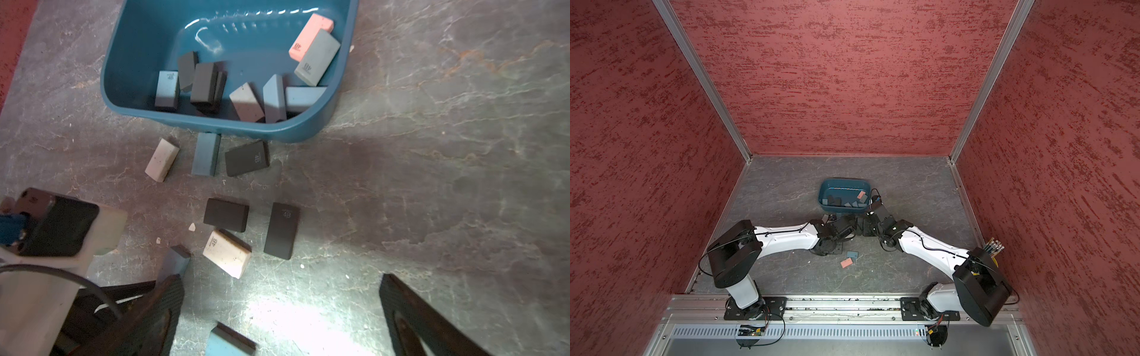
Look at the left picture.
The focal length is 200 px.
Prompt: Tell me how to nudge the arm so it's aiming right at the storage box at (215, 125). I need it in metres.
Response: 0.051 m to the left and 0.051 m up

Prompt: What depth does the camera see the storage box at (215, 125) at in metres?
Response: 0.152 m

